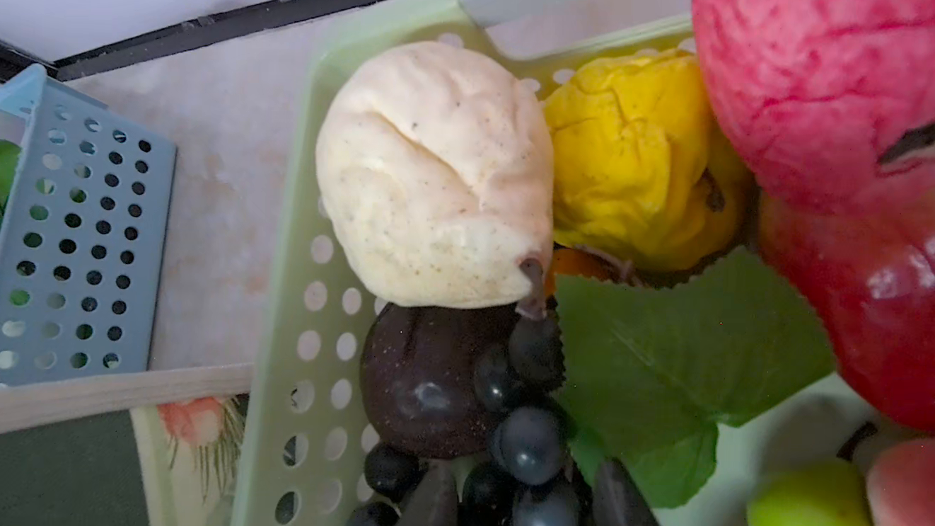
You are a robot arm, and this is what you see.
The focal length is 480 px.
Question: To get the tool pointing straight at the red apple located at (926, 281), which way do I go and by how much?
(A) 9.2 cm right; 2.7 cm up (B) 9.2 cm right; 2.7 cm down (C) 9.2 cm left; 2.7 cm up (D) 9.2 cm left; 2.7 cm down
Answer: (A)

Question: What is the forward (approach-axis) distance from the jaw tips to the red apple located at (926, 281)?
(A) 9.9 cm (B) 19.0 cm (C) 5.1 cm (D) 2.7 cm
Answer: (D)

